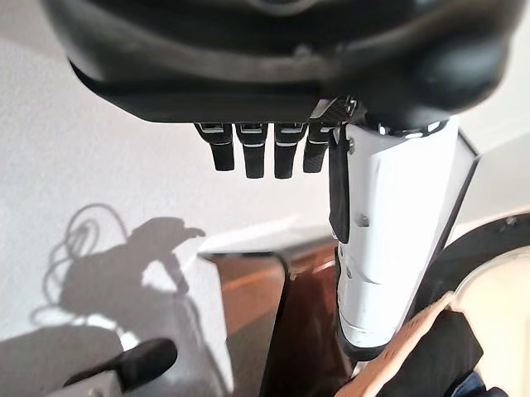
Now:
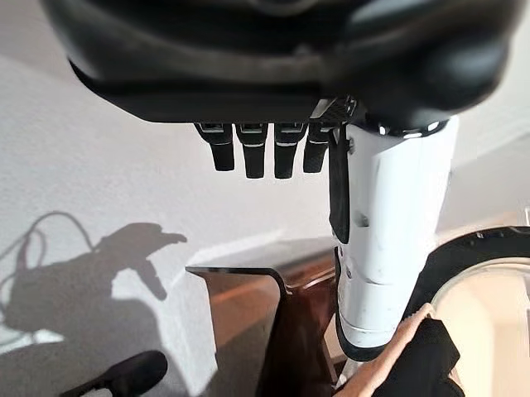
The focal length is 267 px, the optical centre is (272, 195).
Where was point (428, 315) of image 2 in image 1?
[448, 306]
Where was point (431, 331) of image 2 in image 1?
[451, 323]
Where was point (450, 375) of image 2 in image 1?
[472, 373]
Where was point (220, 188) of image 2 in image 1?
[231, 174]
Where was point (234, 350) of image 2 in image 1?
[245, 338]
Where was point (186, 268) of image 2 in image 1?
[198, 253]
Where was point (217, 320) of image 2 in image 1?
[228, 307]
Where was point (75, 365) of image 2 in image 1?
[87, 346]
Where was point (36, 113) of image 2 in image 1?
[47, 100]
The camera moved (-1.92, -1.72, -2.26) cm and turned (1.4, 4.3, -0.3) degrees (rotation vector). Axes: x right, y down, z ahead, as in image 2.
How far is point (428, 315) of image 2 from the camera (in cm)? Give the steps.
Match in image 1: (448, 306)
Lens distortion: small
With the camera's turn undone = (448, 306) rotated by (-1.4, -4.3, 0.3) degrees = (422, 309)
Parallax in x = 422 - 428 = -6 px, too small to triangulate
Depth by eye: about 34.2 cm
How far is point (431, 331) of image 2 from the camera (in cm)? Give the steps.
Match in image 1: (451, 323)
Lens distortion: small
With the camera's turn undone = (451, 323) rotated by (-1.4, -4.3, 0.3) degrees = (425, 326)
Parallax in x = 425 - 431 = -6 px, too small to triangulate
Depth by eye: about 32.0 cm
